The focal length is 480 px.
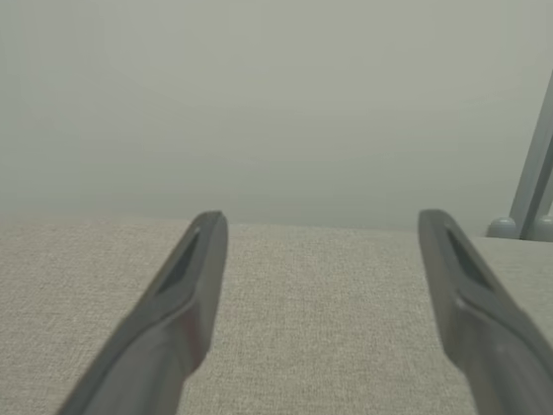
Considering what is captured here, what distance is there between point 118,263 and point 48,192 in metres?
0.422

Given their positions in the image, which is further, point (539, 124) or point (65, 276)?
point (539, 124)

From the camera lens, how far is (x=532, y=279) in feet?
1.119

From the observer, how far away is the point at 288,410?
0.234 m

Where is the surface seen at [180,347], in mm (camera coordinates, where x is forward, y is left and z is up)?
(81, 15, -22)

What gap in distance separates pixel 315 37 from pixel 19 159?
0.436 metres

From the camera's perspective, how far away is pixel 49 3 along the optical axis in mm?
596

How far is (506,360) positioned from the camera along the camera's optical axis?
0.221 feet

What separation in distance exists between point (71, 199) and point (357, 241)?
1.604 feet

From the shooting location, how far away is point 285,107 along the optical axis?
0.637 metres

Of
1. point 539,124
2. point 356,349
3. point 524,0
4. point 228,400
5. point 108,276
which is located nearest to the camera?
point 228,400

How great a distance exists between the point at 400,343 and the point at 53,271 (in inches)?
9.22

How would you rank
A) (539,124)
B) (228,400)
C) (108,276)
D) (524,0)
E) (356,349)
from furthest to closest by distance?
(539,124)
(524,0)
(108,276)
(356,349)
(228,400)

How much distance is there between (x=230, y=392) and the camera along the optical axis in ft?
0.800

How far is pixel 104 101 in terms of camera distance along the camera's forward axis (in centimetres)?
64.8

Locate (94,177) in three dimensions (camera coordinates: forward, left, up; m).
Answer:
(0.699, 0.251, 0.043)

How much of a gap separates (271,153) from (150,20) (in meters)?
0.224

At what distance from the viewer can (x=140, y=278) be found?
332mm

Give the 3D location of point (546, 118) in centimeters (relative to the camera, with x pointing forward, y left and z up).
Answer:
(62.2, -37.3, 12.4)

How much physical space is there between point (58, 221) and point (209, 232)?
13.84 inches

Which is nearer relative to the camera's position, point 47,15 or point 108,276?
point 108,276

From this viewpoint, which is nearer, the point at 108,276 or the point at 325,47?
the point at 108,276

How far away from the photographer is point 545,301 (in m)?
0.313
